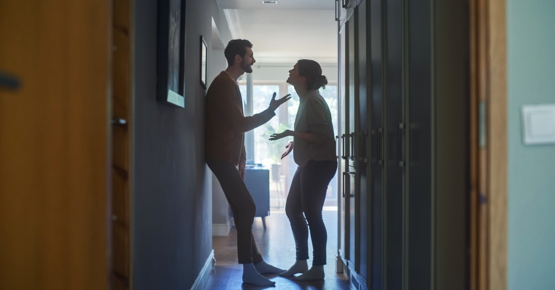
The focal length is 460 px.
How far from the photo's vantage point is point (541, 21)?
123 cm

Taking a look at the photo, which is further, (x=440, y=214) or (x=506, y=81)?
(x=440, y=214)

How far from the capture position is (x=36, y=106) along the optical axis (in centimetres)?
105

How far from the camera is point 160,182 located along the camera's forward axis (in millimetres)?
1962

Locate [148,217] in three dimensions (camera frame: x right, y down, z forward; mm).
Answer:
(-496, 279, 1774)

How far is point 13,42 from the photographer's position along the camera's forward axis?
3.45 ft

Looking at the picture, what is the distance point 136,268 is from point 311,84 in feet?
7.32

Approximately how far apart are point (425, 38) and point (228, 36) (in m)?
4.19

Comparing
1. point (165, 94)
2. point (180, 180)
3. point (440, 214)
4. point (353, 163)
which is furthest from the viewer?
point (353, 163)

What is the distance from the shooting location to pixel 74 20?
107 cm

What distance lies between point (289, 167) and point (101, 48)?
782 centimetres

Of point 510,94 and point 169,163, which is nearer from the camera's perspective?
point 510,94

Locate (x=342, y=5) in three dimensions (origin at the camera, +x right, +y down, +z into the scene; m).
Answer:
(0.46, -0.99, 3.28)

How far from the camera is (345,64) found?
329cm

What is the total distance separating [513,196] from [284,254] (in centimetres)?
320

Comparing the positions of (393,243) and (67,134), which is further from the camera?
(393,243)

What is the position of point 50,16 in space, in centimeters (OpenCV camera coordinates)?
(-52, -30, 106)

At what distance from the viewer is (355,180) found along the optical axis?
2.93 metres

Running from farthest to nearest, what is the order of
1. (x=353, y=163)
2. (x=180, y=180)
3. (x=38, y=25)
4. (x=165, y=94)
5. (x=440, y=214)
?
1. (x=353, y=163)
2. (x=180, y=180)
3. (x=165, y=94)
4. (x=440, y=214)
5. (x=38, y=25)

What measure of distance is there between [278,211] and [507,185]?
6482 millimetres

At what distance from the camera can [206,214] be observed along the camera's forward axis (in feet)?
11.5

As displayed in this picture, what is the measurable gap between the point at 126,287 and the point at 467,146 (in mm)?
1127

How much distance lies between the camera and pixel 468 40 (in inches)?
55.2
